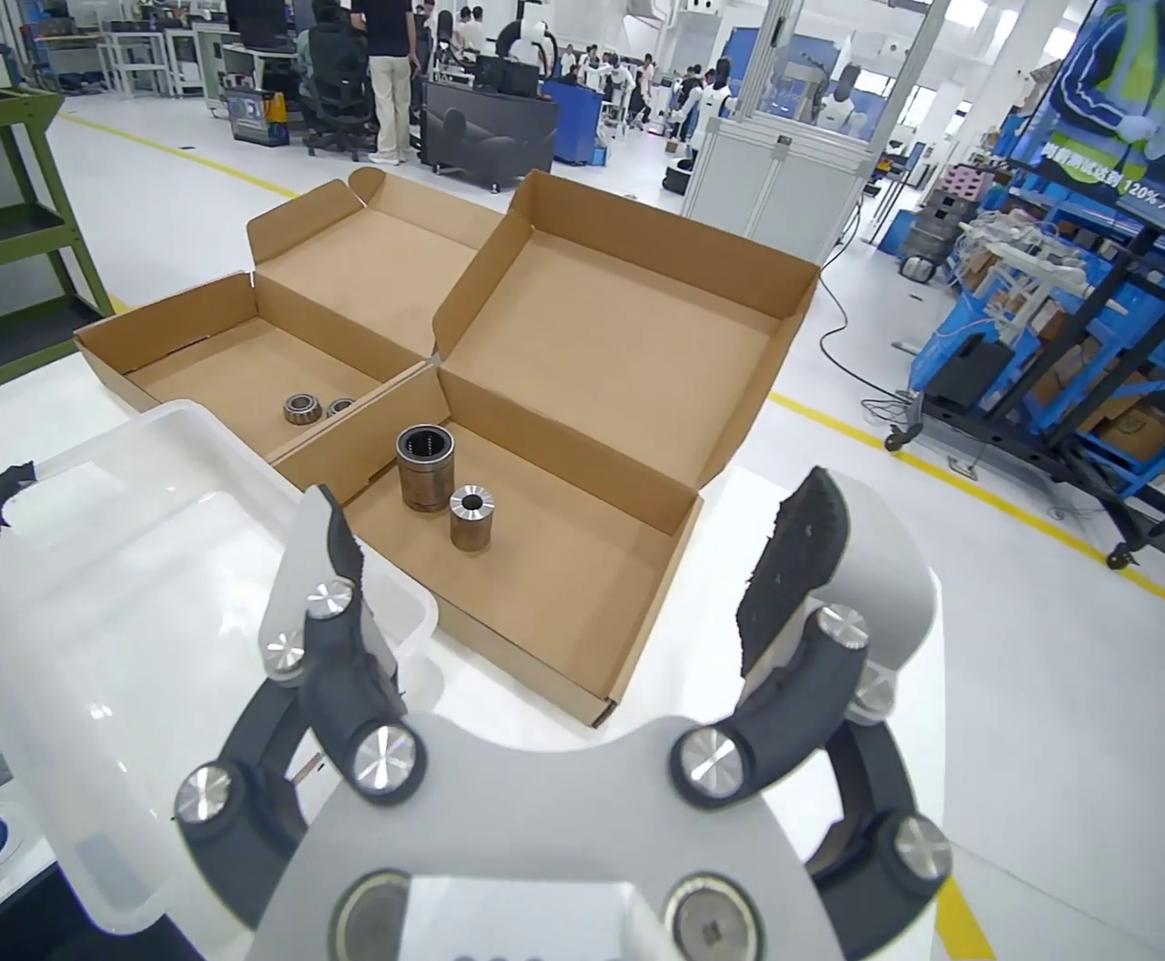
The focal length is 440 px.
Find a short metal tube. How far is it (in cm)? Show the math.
Position in the image: (426, 445)
Opposite edges: (425, 425), (425, 511)
Span in pixels = 511 − 425 = 86 px
Physical span ≈ 8.2 cm
Depth = focal length × physical span ÷ span in pixels = 440 × 8.2 ÷ 86 = 42.0 cm
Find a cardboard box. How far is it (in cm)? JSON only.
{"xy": [592, 389], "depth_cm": 44.5}
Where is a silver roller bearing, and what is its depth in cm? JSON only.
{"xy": [301, 409], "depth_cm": 46.6}
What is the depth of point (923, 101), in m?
4.03
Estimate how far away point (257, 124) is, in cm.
316.6
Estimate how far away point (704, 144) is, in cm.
252.5
